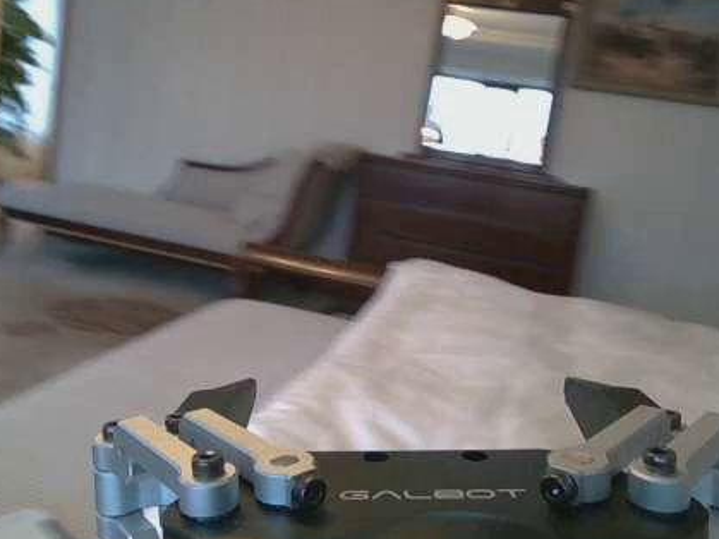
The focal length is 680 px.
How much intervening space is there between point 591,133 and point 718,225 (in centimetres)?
80.6

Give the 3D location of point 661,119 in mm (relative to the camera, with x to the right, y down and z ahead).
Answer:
(1562, -778, 3417)

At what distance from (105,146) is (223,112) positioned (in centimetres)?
82.3

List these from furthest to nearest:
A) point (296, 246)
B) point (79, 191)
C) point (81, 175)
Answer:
point (81, 175) > point (79, 191) > point (296, 246)

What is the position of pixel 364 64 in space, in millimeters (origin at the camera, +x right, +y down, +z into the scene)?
(28, -1152, 3737)

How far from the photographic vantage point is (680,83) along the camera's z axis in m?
3.365

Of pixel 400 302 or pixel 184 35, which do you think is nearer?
pixel 400 302

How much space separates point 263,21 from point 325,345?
9.134 feet

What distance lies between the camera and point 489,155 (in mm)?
3632

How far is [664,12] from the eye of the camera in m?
3.328

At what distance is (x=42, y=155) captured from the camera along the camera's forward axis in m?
4.318

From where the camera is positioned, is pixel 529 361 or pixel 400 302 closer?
pixel 529 361

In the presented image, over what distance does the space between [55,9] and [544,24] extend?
307.7 cm

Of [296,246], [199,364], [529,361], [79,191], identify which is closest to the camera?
[529,361]

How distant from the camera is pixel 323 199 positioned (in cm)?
343.5

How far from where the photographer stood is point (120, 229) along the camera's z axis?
341.3 centimetres

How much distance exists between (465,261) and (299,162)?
0.956 metres

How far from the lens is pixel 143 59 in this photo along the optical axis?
4.049m

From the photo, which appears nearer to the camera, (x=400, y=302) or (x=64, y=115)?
(x=400, y=302)

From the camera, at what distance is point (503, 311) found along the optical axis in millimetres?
1422

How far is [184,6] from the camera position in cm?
393.6

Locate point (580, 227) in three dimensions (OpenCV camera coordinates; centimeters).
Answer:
(104.3, -20.0, 315.4)

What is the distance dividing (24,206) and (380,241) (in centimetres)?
187.1
